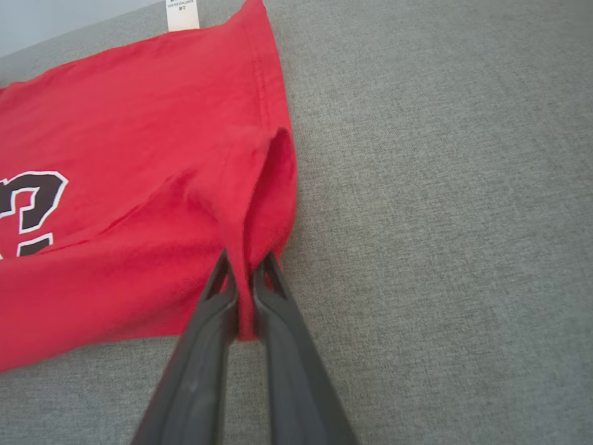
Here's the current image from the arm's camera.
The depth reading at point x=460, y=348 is 12 cm.
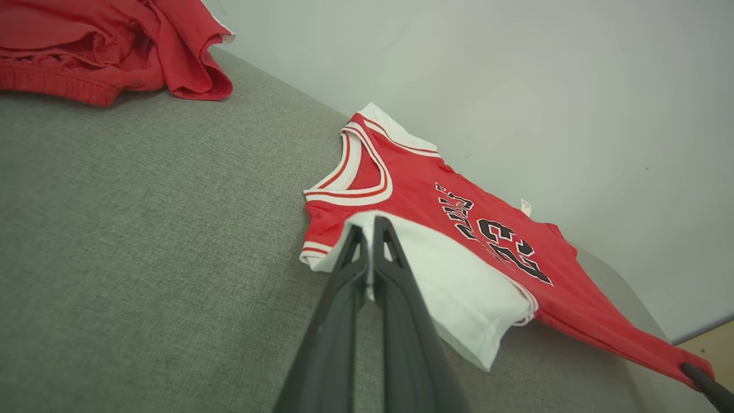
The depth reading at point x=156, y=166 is 19 cm.
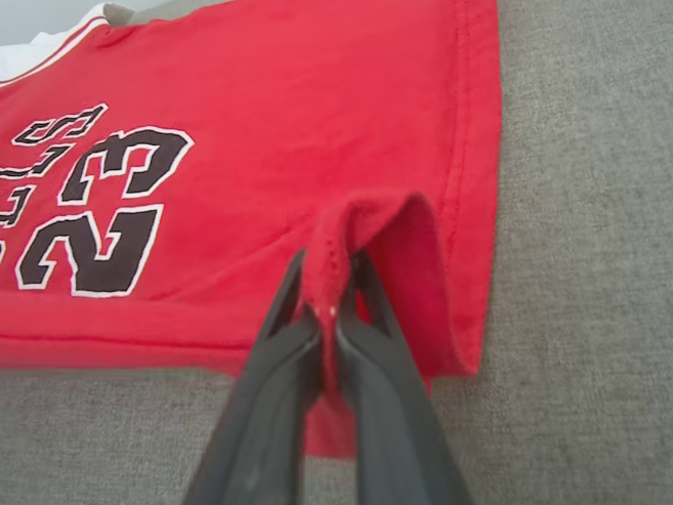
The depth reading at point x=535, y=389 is 14 cm.
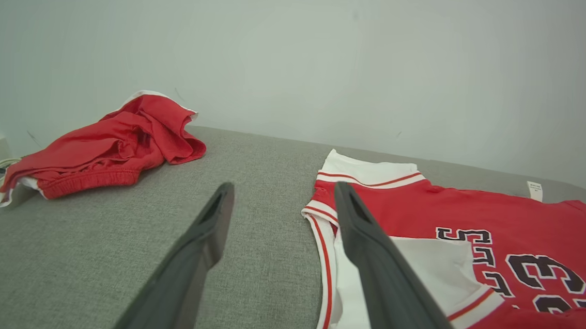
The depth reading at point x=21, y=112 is 62 cm.
